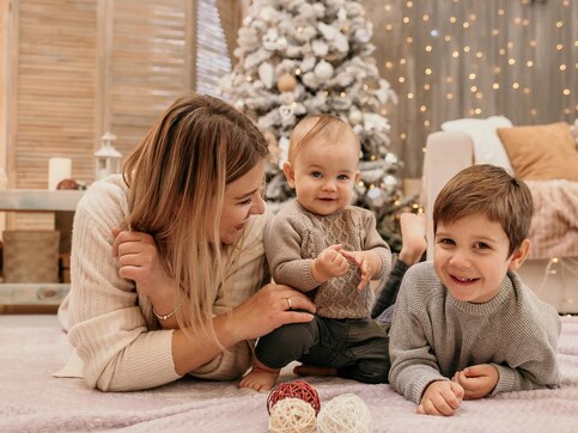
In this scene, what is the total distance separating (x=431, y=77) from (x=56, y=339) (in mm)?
3389

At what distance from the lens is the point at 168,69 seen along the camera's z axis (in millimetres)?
4810

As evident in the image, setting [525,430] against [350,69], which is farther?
[350,69]

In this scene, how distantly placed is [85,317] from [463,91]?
390 centimetres

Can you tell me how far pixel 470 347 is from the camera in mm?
1447

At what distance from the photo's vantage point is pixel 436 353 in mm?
1485

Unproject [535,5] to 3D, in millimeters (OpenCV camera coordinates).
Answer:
(1628, -1395, 4718)

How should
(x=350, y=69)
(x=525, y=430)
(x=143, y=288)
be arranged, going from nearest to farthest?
(x=525, y=430)
(x=143, y=288)
(x=350, y=69)

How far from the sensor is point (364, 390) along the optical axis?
150 centimetres

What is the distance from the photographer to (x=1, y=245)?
3498mm

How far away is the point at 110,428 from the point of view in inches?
48.1

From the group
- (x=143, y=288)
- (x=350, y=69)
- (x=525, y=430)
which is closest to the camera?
(x=525, y=430)

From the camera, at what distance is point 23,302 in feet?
10.5

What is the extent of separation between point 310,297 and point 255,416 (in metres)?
0.38

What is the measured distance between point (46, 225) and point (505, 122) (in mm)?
2901

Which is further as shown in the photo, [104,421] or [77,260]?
[77,260]

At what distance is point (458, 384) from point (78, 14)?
4.09 metres

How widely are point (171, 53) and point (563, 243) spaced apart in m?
2.96

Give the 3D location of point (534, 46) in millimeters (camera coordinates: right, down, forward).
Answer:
(1621, -1127, 4718)

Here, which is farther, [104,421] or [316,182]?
[316,182]

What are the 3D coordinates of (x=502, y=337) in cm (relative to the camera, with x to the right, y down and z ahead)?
(42, 24, 141)

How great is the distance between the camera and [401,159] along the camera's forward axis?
500 cm

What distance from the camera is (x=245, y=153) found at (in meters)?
1.37
